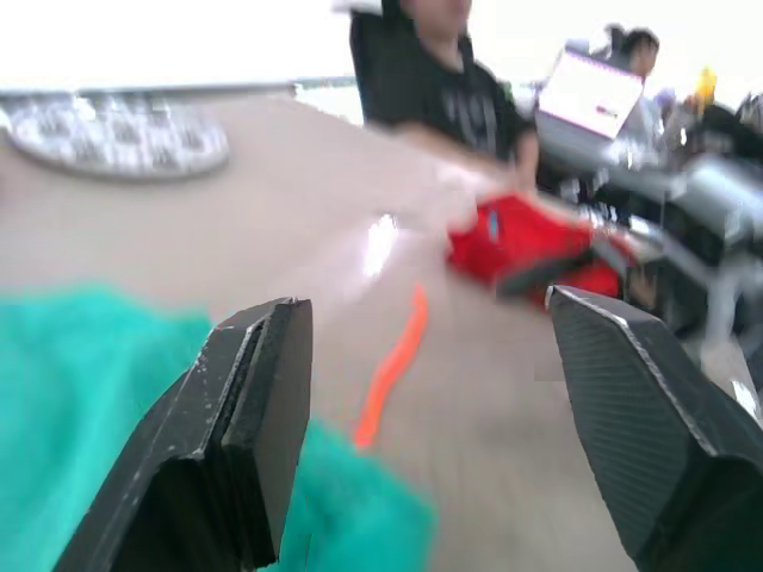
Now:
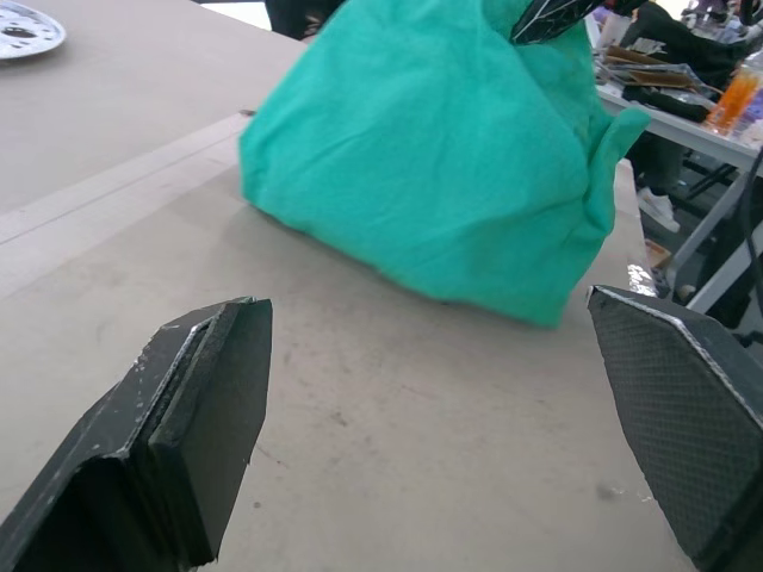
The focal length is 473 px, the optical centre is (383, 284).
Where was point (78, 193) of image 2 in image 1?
hidden
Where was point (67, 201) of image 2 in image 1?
hidden
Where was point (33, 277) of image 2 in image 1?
hidden
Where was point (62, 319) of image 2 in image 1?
hidden
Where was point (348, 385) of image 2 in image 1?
[538, 532]
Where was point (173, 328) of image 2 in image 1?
on the gripper
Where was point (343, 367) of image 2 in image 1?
[531, 512]
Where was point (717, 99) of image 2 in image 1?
out of view
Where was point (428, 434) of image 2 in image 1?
out of view
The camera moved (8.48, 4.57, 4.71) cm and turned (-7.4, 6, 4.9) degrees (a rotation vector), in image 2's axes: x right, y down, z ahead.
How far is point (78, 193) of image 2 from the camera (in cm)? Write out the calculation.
Match in image 1: hidden, so can't triangulate
Depth by eye ≈ 31.5 cm
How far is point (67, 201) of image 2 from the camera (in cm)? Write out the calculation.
Match in image 1: hidden, so can't triangulate
Depth by eye ≈ 30.5 cm
